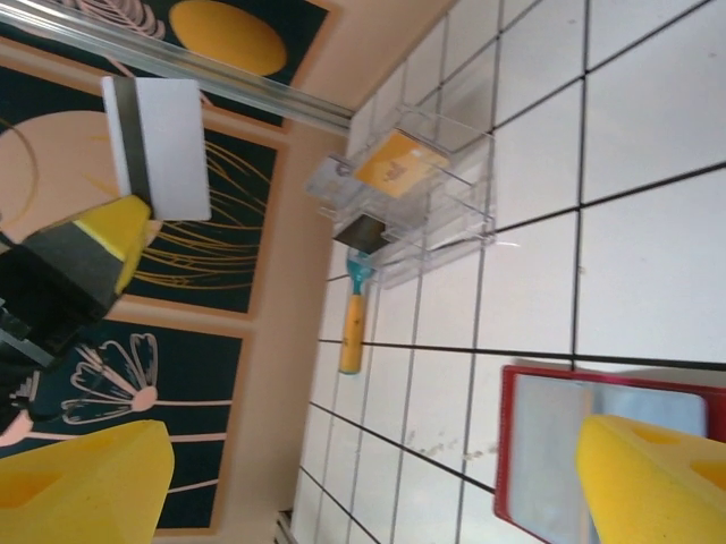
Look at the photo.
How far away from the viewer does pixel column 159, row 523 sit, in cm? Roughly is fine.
68

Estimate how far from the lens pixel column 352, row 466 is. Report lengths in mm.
538

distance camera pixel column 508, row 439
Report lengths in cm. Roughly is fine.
31

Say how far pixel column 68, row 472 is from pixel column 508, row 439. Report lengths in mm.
293

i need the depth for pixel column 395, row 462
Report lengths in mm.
450

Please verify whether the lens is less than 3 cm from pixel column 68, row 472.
no

